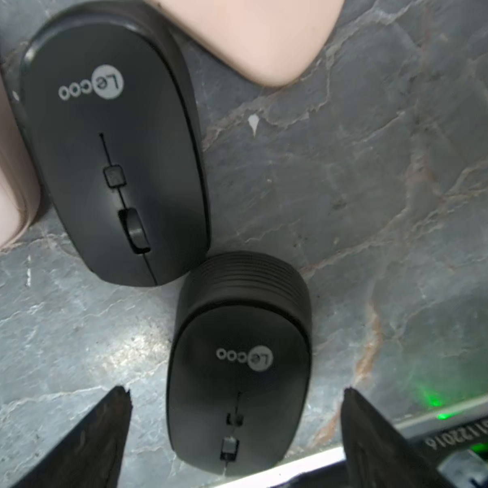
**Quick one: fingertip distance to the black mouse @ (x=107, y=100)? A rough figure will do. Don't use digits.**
four inches

